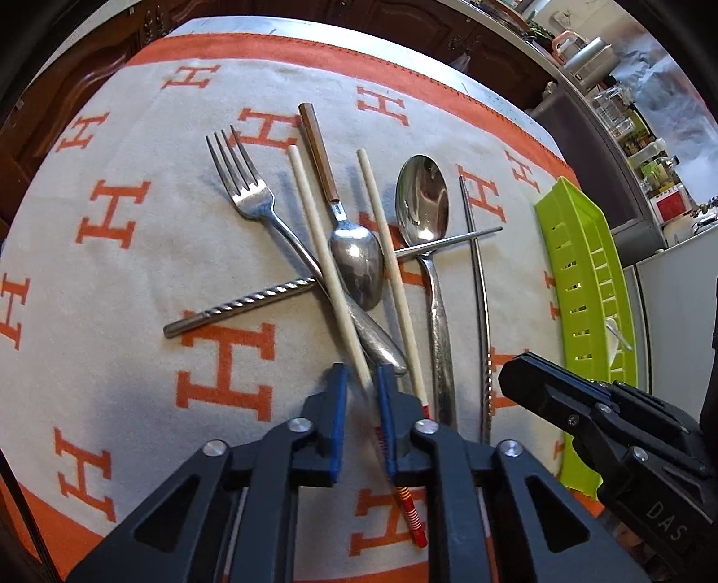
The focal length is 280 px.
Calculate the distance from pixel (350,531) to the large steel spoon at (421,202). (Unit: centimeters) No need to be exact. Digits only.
19
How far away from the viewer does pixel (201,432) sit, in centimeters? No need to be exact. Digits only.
10
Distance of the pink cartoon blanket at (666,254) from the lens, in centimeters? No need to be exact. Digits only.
Not in frame
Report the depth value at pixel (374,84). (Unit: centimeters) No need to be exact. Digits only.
20
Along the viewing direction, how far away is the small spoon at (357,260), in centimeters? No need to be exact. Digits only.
14
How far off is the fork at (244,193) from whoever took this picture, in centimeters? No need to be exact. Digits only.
13
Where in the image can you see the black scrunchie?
Not found
